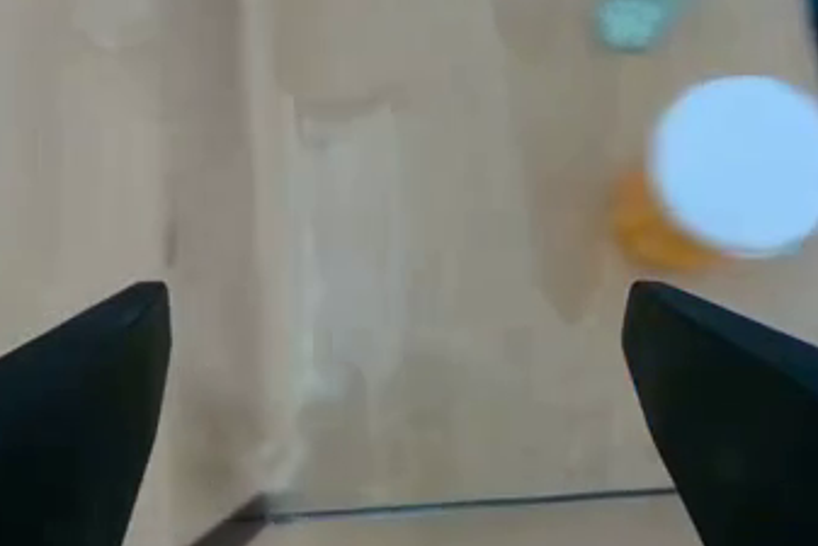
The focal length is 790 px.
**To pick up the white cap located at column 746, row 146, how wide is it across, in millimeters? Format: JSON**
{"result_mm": 44}

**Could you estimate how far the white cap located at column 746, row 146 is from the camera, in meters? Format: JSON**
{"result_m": 0.19}

